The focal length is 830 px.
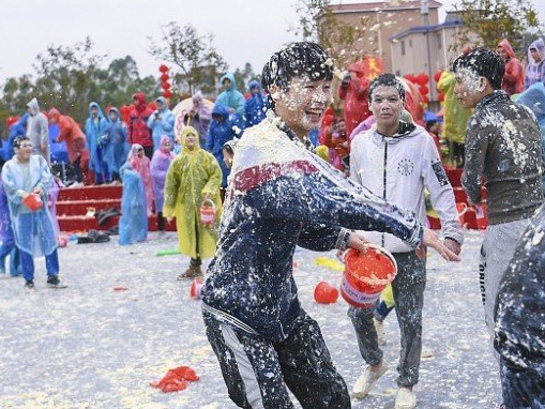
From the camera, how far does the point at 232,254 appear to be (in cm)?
329

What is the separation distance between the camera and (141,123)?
57.1ft

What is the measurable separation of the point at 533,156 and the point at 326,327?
125 inches

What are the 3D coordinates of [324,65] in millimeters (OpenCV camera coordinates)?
(216, -567, 3432)

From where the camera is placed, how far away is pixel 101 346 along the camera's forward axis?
7.44 m

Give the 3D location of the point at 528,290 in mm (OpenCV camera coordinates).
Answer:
(631, 212, 2020)

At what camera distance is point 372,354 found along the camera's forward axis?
5395 mm

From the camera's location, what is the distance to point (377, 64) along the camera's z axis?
12337 mm

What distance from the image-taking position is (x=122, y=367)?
668 cm

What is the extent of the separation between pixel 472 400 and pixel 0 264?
818cm

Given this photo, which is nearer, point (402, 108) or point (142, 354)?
point (402, 108)

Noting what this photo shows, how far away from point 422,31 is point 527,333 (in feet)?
134

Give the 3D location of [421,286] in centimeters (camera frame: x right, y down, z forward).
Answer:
(93, 51, 514)

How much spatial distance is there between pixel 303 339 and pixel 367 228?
0.60m

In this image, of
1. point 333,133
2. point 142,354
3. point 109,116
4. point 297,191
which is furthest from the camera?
point 109,116

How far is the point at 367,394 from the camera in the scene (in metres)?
5.38

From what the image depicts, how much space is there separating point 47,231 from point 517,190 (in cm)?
713

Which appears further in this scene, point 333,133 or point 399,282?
point 333,133

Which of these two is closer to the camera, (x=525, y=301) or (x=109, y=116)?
(x=525, y=301)

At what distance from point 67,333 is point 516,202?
16.2 ft

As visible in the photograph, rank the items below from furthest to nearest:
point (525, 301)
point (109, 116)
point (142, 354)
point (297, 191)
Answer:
1. point (109, 116)
2. point (142, 354)
3. point (297, 191)
4. point (525, 301)

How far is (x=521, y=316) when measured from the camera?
2036mm

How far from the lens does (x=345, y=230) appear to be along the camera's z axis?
3594 mm
